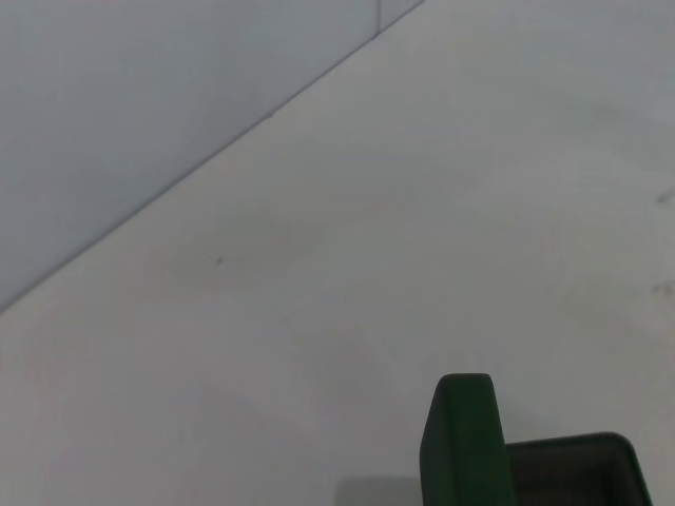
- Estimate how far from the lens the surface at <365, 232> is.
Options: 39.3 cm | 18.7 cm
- 39.3 cm
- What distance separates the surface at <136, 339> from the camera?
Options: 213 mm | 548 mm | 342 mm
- 342 mm
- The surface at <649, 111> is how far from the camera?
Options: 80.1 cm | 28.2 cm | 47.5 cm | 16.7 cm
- 47.5 cm
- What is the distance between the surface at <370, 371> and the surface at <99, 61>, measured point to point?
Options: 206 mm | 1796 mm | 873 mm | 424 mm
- 206 mm
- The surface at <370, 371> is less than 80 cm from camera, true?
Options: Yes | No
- Yes
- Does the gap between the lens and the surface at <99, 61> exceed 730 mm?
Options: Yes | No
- No
